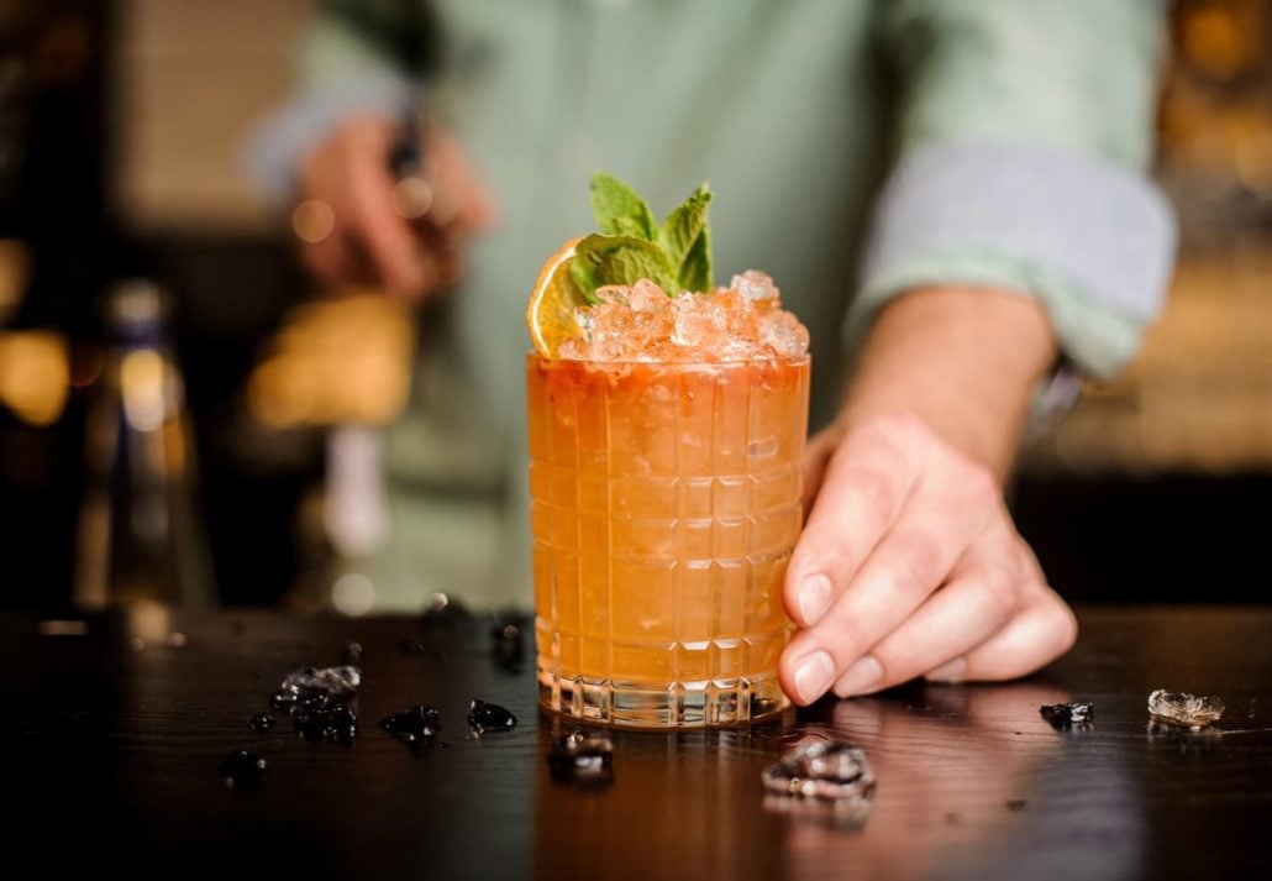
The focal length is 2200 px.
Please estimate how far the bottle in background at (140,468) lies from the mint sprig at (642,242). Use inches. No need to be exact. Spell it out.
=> sixteen inches
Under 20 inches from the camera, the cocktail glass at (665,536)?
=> no
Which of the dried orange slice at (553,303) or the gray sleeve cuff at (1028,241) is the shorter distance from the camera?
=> the dried orange slice
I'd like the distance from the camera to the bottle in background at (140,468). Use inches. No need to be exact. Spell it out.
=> forty inches
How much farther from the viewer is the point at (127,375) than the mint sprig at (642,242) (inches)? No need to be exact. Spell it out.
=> thirteen inches
